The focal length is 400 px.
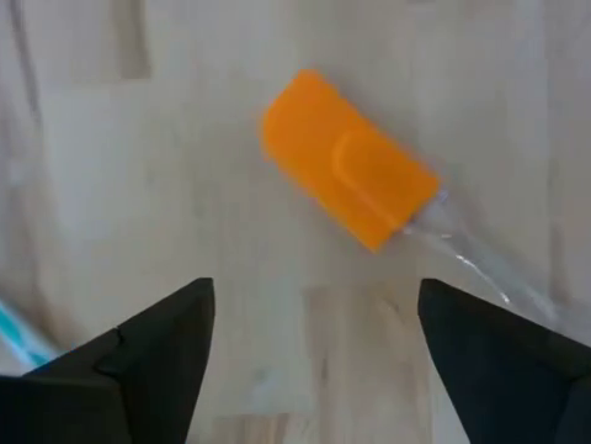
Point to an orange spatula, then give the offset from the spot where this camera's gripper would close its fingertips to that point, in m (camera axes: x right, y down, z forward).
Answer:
(347, 157), offset (0.011, -0.041, 0.021)

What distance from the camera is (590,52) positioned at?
0.131 meters

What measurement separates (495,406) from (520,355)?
0.047 ft

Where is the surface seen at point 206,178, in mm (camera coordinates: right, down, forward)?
(-32, -15, 140)

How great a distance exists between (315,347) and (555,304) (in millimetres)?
87

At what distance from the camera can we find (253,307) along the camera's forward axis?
14.6cm

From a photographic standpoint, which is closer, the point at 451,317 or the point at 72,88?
the point at 451,317

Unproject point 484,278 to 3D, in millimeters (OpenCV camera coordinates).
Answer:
(66, 20, 142)

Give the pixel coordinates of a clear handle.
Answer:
[473, 257]

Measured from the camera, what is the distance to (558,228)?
0.457 ft

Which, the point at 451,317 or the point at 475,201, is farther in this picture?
the point at 475,201

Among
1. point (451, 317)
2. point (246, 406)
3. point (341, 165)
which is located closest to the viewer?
point (451, 317)

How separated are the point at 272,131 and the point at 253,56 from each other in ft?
0.087

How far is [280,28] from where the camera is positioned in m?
0.132

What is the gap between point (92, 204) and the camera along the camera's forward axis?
0.142m

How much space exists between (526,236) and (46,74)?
177 mm

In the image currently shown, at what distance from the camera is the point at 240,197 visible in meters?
0.140

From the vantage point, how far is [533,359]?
0.066 meters

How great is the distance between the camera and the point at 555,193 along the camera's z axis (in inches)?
5.42
